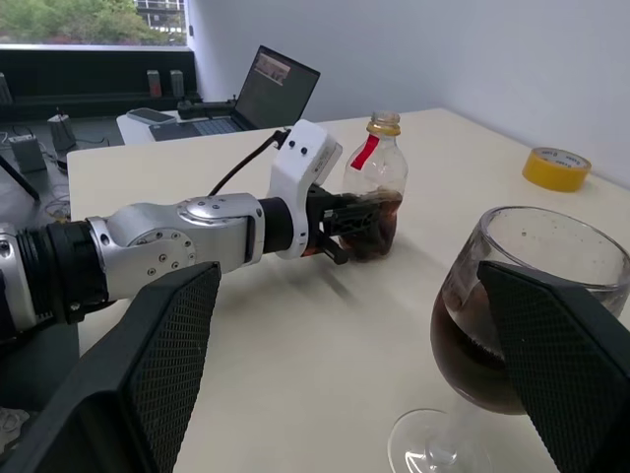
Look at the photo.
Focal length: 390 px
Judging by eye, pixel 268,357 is 308 mm from the camera.
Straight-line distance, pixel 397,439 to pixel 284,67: 998 mm.
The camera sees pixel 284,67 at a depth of 1049 mm.
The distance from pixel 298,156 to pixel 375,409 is 201 mm.
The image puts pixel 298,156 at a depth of 313 mm.
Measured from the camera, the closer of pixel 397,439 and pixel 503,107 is pixel 397,439.
